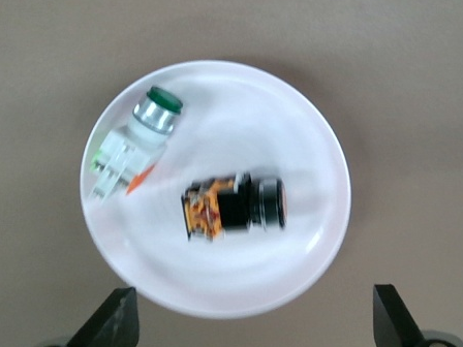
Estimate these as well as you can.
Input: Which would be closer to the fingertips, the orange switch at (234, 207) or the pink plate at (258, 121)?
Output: the orange switch
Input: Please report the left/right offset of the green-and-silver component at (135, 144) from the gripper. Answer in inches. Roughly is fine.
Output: left: 3 inches
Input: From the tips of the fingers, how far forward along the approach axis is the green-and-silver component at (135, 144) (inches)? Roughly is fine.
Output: about 4 inches
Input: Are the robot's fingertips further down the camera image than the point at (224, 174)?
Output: yes
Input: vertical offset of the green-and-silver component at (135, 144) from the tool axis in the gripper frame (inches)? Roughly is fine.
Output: up: 2 inches
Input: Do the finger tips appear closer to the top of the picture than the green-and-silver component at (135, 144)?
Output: no
